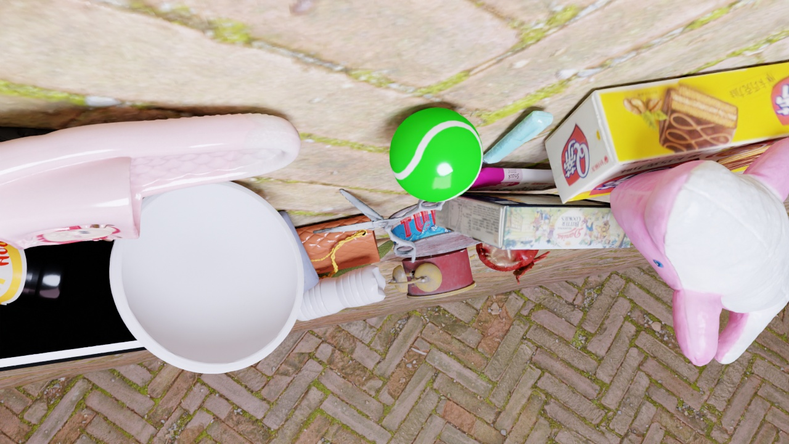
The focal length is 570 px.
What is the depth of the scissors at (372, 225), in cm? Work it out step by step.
Opposite edges: (314, 231), (415, 259)
True size parallel to the image plane: about 11.2 cm
Size in pixels = sqrt((415 - 314)^2 + (259 - 231)^2) = 105 px
Depth = focal length * true size / size in pixels = 570 * 11.2 / 105 = 60.8 cm
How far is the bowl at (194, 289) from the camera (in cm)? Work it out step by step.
Opposite edges: (110, 278), (303, 278)
True size parallel to the image plane: about 15.1 cm
Size in pixels = 303 - 110 = 193 px
Depth = focal length * true size / size in pixels = 570 * 15.1 / 193 = 44.6 cm
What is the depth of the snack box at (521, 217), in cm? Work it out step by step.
Opposite edges: (436, 222), (617, 222)
True size parallel to the image plane: about 18.3 cm
Size in pixels = 617 - 436 = 181 px
Depth = focal length * true size / size in pixels = 570 * 18.3 / 181 = 57.6 cm
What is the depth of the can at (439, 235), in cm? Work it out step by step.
Opposite edges: (391, 229), (478, 242)
True size parallel to the image plane: about 10.9 cm
Size in pixels = sqrt((478 - 391)^2 + (242 - 229)^2) = 88 px
Depth = focal length * true size / size in pixels = 570 * 10.9 / 88 = 70.6 cm
